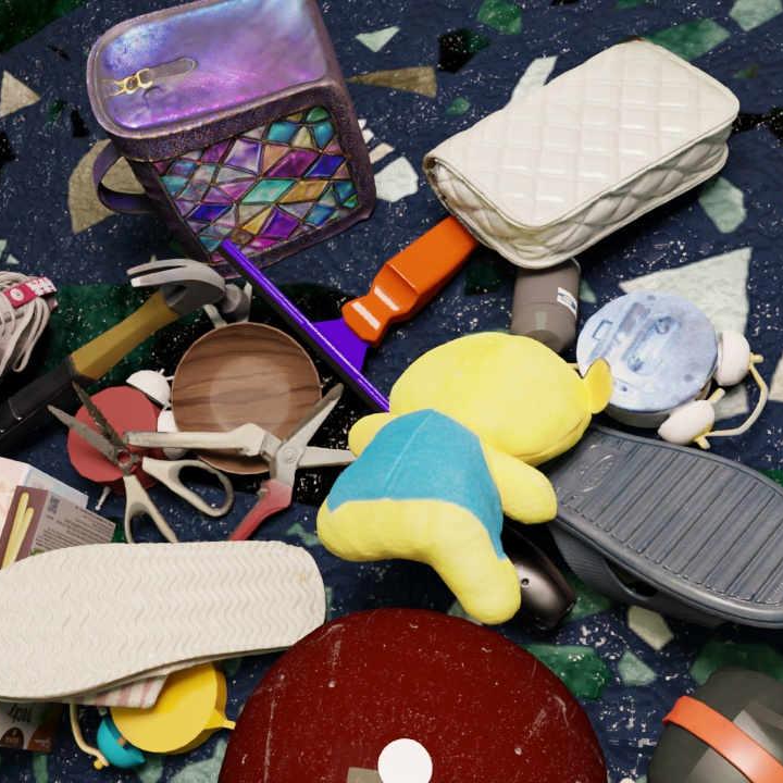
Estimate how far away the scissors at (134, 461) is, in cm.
79.2
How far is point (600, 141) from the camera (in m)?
0.697
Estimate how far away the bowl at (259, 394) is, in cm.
79.6
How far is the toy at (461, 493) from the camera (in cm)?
63.6
